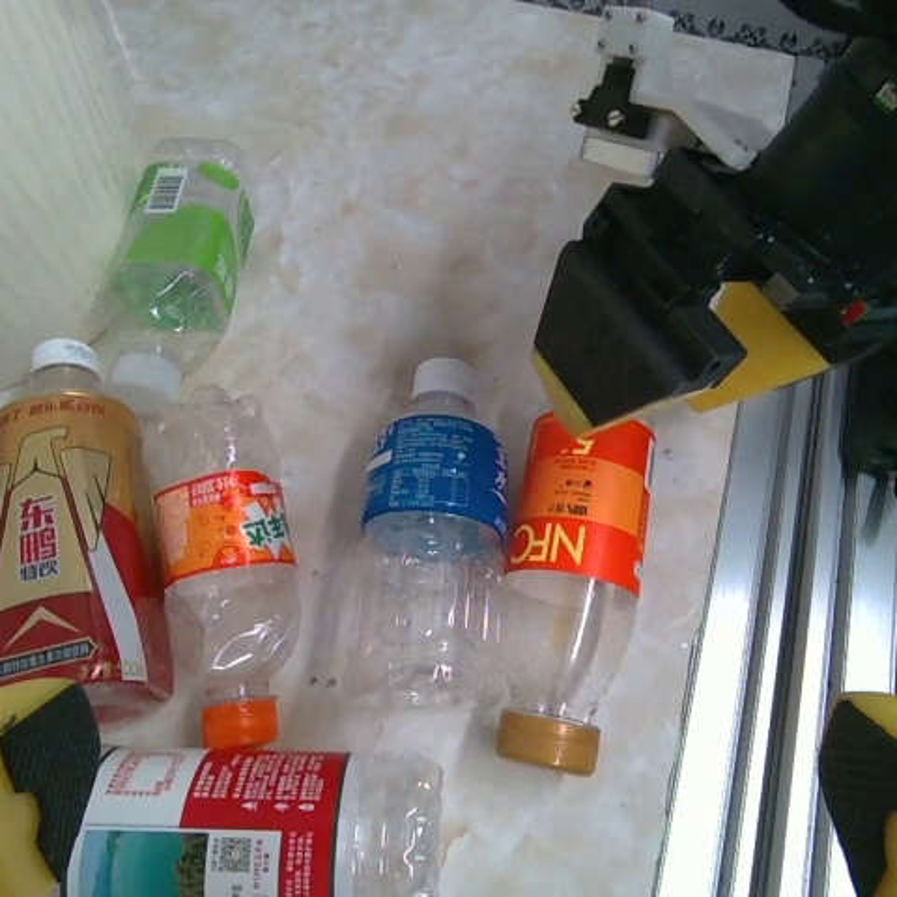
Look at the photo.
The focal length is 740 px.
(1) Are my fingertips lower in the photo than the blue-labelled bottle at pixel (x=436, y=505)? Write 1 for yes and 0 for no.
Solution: 1.
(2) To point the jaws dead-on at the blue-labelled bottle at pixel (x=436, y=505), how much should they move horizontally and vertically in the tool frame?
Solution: Move 0.008m left and 0.080m down.
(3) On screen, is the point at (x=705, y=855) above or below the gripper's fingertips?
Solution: In the photo, the point at (x=705, y=855) is below the gripper's fingertips.
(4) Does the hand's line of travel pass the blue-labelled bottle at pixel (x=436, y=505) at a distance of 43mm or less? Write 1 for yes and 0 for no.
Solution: 0
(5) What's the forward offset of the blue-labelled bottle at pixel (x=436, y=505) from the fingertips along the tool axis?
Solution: 0.193m from the fingertips.
